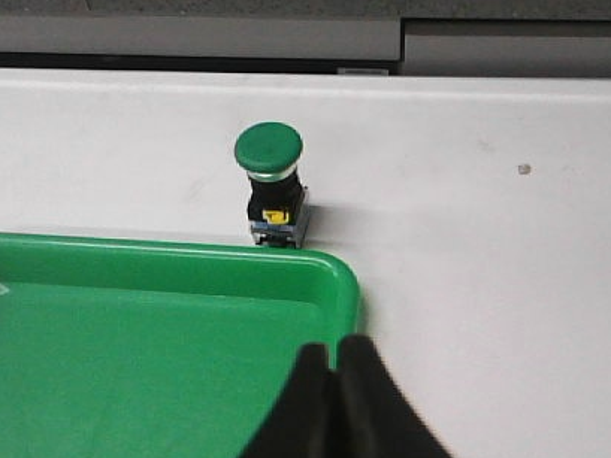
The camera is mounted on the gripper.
For the fingertips to be even with the green tray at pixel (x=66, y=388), the arm must advance 0.238m.
The left/right gap between the gripper fingers and the green cap measures 0.038m left.
